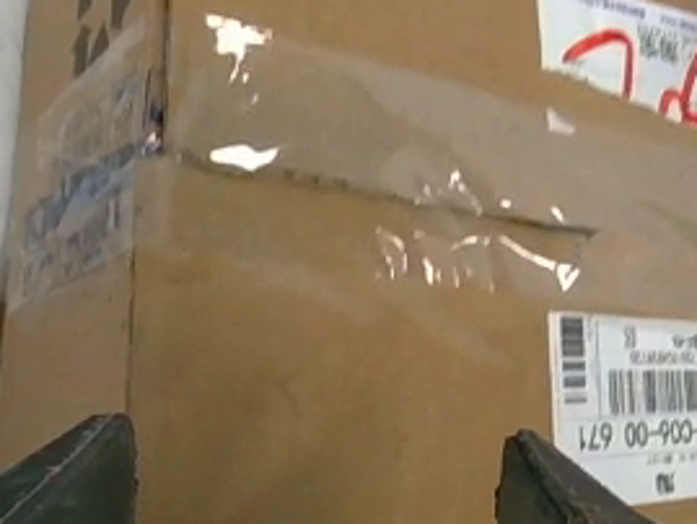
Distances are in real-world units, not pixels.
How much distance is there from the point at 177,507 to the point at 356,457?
1.52 inches

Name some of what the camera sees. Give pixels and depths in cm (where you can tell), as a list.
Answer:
- clear tape (509, 175)
- white shipping label (656, 405): 24.8 cm

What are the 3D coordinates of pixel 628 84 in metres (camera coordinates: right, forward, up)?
(0.070, 0.259, 0.044)

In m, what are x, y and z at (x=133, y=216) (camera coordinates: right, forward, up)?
(-0.039, 0.184, 0.008)

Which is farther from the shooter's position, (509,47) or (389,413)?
(509,47)

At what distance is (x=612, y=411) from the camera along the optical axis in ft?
0.79

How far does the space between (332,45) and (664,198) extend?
0.333 ft

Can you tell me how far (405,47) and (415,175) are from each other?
0.03 metres

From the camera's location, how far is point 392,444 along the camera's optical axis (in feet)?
0.67

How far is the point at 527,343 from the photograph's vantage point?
0.23 m

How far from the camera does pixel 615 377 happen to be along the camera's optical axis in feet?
0.79

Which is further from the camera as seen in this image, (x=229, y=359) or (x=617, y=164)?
(x=617, y=164)

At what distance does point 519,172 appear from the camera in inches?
9.20

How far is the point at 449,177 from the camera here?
8.73 inches

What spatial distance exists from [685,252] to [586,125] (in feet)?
0.15

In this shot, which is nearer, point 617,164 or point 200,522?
point 200,522

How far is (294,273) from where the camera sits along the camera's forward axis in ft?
0.65

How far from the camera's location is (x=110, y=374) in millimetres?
184
